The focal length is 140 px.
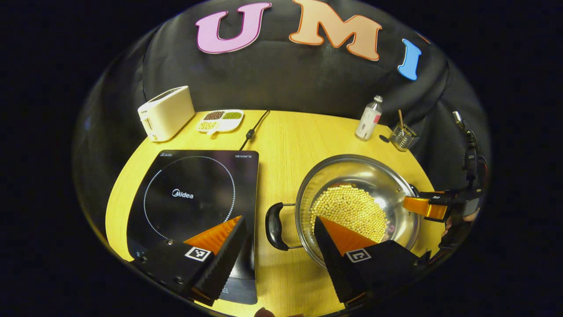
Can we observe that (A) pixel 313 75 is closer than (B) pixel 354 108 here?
Yes

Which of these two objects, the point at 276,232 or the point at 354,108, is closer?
the point at 276,232

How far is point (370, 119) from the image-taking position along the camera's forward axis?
381 mm

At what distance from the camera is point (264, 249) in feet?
0.62

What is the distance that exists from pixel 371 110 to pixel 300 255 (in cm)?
48.1

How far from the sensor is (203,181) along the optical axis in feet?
0.74

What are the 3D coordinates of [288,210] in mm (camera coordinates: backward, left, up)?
(-249, -11, -106)

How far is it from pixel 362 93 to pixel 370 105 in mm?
142

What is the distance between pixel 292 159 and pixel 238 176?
0.15 metres

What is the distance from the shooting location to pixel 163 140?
1.126 ft

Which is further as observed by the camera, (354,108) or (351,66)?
(354,108)

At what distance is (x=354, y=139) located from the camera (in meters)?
0.45

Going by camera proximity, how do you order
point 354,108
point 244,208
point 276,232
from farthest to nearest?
1. point 354,108
2. point 244,208
3. point 276,232

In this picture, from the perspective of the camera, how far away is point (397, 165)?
36.8 cm

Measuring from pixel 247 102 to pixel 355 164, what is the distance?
0.48 m

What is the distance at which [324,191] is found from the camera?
0.26m

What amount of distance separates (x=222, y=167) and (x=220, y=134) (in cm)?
20.1

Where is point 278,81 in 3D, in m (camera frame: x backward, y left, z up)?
(-0.442, 0.015, 0.331)

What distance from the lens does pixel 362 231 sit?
0.669 feet

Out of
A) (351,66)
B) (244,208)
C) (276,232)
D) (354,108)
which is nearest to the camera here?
(276,232)

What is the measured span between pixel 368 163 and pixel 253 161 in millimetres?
235

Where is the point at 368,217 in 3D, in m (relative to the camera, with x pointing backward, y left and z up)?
(-0.224, -0.175, -0.129)

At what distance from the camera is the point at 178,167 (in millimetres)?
240
